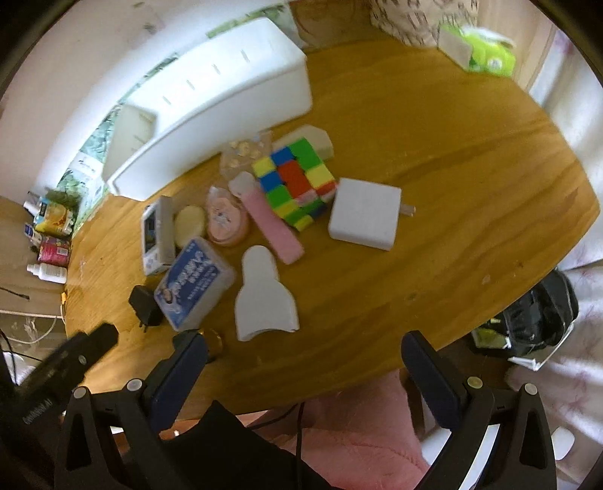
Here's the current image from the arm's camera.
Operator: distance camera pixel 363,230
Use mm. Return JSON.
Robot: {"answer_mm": 193}
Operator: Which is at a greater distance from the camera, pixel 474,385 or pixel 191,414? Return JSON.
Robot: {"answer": "pixel 191,414"}
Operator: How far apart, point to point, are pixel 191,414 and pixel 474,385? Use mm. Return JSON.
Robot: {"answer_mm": 321}
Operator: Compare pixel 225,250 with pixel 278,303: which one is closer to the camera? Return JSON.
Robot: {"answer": "pixel 278,303"}
